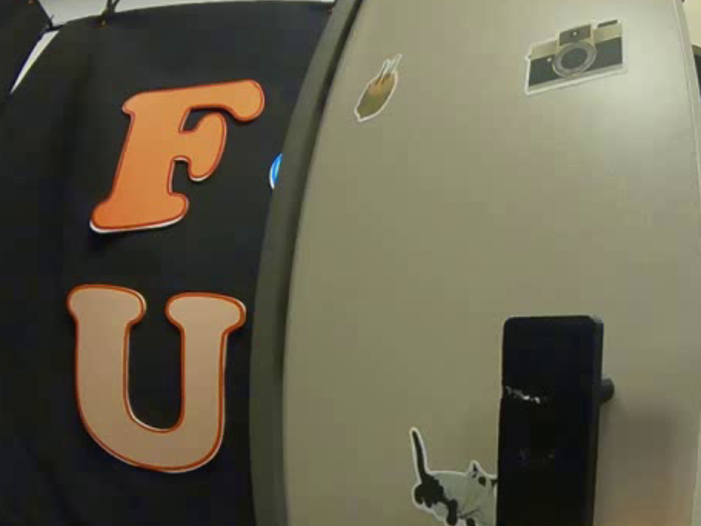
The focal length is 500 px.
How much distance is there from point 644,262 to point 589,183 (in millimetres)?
37

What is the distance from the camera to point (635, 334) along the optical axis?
0.12 m

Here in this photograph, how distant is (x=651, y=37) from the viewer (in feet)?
0.45

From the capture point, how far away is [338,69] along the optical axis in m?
0.31

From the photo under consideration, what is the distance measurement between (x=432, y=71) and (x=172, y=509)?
0.73m

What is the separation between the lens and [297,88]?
76.7 centimetres

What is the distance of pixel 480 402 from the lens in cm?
15.4

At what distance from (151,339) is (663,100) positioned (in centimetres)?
69.6

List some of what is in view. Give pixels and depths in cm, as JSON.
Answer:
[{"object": "black handle", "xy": [549, 451], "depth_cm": 10.1}]

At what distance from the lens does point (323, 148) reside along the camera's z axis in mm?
286

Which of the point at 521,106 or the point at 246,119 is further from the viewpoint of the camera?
the point at 246,119

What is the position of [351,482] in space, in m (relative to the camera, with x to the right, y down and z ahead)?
(-0.006, 0.109, 0.202)

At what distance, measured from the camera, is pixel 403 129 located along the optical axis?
0.23 meters

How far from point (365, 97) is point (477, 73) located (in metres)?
0.08

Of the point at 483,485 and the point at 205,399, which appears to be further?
the point at 205,399

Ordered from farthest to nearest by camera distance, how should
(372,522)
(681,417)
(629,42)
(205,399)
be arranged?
(205,399) > (372,522) > (629,42) > (681,417)

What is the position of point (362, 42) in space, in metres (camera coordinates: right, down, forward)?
(-0.005, -0.162, 0.296)

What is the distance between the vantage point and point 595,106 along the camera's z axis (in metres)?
0.15
